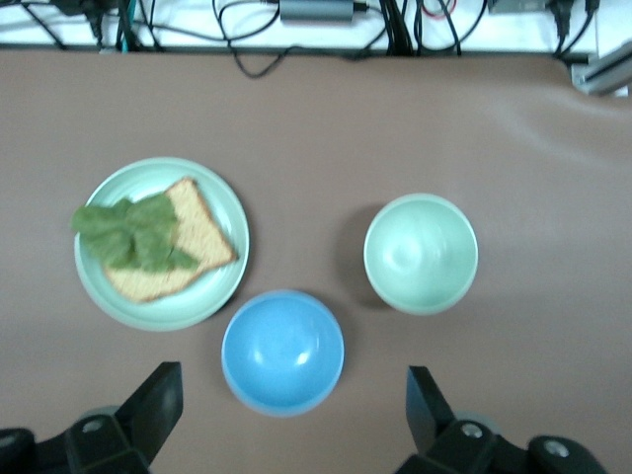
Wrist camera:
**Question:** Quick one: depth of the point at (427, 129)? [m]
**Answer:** 0.501 m.

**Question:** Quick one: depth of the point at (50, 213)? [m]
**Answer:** 0.462 m.

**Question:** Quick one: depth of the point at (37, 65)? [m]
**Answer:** 0.469 m.

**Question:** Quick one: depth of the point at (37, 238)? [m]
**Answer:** 0.459 m.

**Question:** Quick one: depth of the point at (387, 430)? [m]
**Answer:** 0.484 m.

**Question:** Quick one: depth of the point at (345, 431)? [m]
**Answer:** 0.481 m.

